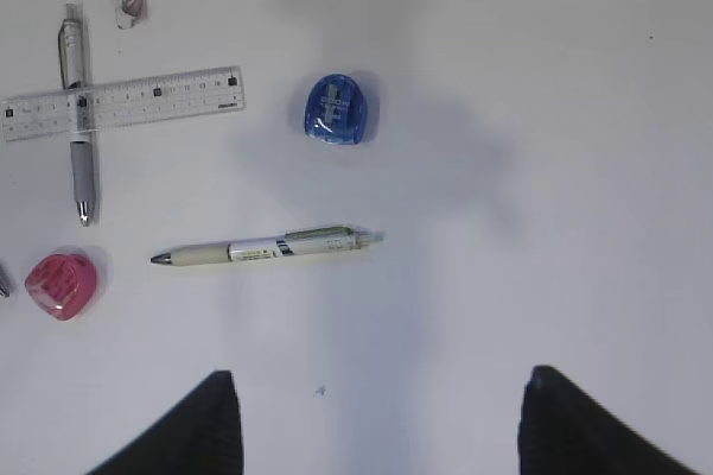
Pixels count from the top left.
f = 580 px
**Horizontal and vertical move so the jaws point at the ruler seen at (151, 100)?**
144 mm to the left and 10 mm up

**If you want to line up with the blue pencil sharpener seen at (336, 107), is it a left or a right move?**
left

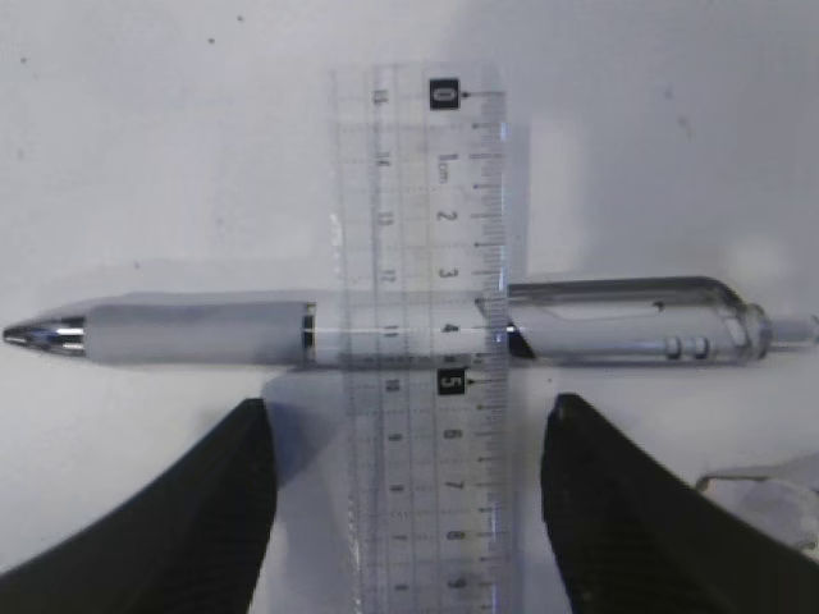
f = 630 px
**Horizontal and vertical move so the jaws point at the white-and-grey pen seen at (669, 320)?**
49 mm to the right and 19 mm up

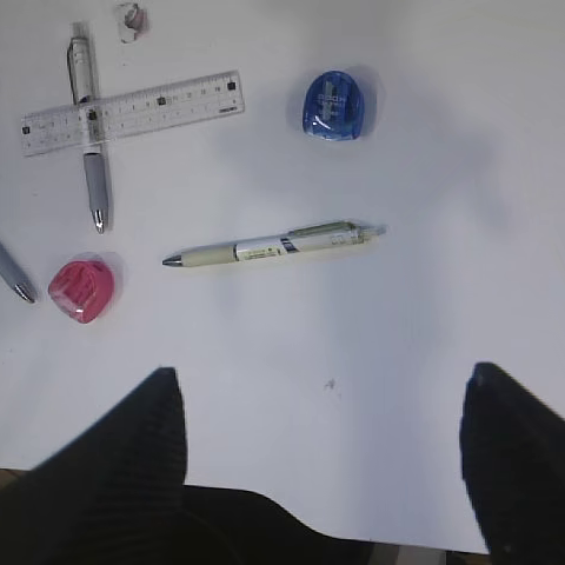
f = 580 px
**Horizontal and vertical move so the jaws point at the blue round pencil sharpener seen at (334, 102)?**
15 mm to the right and 15 mm up

